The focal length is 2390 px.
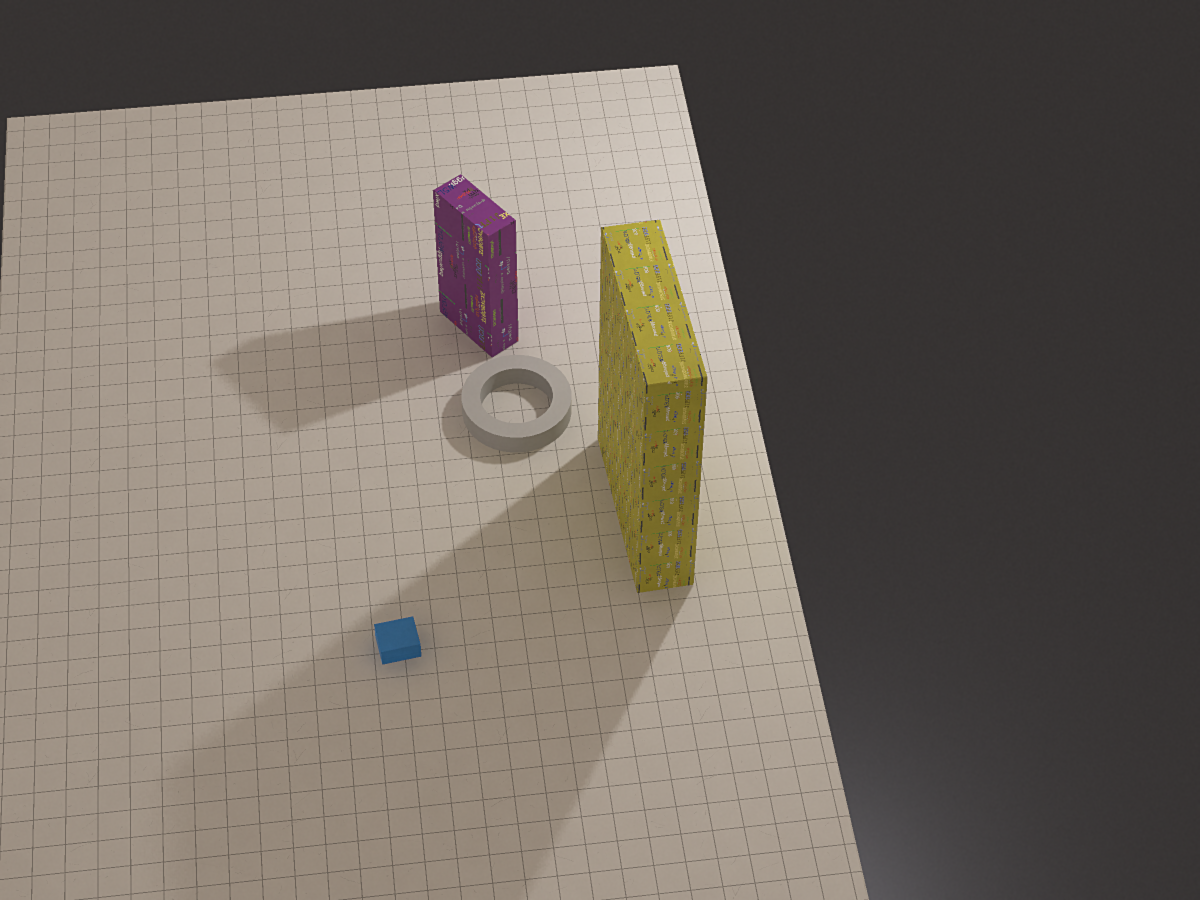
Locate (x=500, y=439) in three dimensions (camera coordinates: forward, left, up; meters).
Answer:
(2.463, 0.102, 0.011)

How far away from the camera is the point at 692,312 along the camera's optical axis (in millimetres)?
2606

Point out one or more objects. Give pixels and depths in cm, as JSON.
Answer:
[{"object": "box", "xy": [476, 265], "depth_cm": 247.4}, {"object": "block", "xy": [397, 640], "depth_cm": 229.5}]

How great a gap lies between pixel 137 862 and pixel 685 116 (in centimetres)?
112.7

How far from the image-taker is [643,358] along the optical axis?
214.5 cm

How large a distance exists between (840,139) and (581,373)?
129.6 centimetres

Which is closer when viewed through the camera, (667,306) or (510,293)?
(667,306)

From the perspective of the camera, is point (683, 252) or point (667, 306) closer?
point (667, 306)

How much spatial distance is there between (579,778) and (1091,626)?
1117 mm

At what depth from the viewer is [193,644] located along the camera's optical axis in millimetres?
2316

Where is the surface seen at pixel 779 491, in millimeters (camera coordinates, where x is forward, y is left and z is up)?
(3262, -245, -57)

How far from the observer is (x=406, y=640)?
90.36 inches

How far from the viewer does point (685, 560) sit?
7.660 ft

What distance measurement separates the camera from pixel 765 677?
2.299 m

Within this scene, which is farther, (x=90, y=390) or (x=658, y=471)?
(x=90, y=390)

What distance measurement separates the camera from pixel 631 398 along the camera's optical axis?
221.4 centimetres

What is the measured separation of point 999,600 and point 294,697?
3.914 feet

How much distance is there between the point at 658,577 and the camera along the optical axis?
234.8 cm
